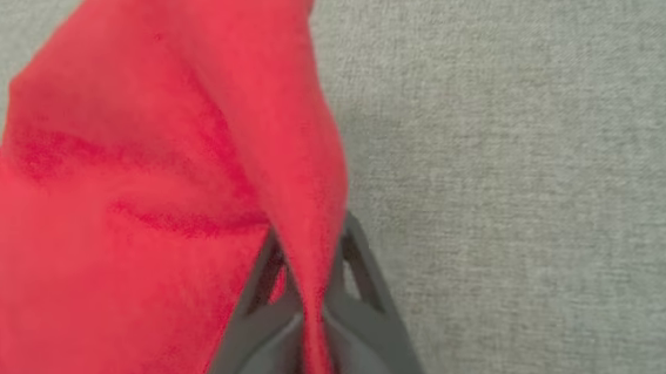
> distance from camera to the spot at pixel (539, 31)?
18.0 centimeters
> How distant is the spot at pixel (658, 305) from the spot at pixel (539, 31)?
8.6 centimeters
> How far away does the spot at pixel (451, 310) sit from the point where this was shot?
14.9 centimeters
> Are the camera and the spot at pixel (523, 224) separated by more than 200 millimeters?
no
